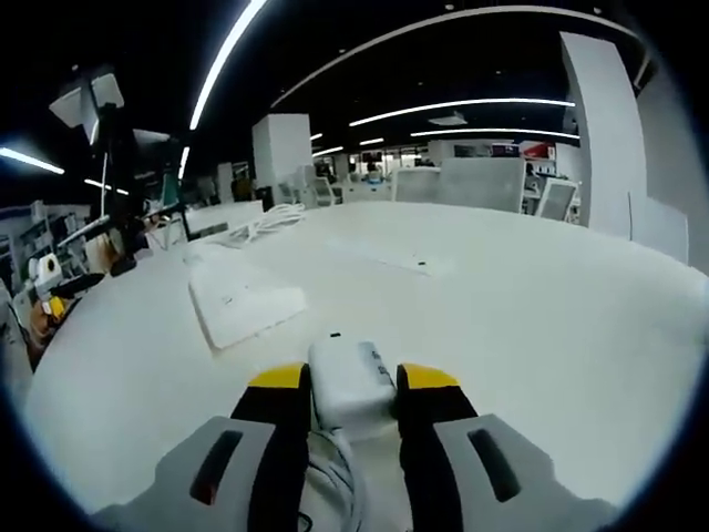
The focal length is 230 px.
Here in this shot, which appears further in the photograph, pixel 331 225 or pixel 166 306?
pixel 331 225

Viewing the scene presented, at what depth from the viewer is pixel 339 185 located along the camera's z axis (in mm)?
3341

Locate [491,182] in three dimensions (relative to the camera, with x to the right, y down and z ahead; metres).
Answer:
(0.556, -0.336, 0.783)

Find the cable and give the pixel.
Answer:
[267,220]

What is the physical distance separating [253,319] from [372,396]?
0.437ft

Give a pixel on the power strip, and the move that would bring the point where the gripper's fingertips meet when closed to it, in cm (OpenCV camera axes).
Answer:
(238,297), offset (-10.9, -2.8, 5.5)

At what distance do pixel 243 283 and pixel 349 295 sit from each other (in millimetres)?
111

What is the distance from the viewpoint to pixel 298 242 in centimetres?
46.6

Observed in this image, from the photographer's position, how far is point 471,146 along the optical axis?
402.4cm

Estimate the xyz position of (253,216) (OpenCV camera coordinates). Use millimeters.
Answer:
(-990, -486, 2143)

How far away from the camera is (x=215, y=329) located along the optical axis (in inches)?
6.35

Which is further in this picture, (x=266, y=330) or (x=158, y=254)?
(x=158, y=254)

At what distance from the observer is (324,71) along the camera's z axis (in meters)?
2.766

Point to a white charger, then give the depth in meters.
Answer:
(347, 380), 0.092 meters

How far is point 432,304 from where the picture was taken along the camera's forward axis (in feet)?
0.703

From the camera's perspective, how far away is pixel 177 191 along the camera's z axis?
53.33 inches

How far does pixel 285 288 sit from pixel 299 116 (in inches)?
216.29

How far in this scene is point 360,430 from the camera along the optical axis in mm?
89
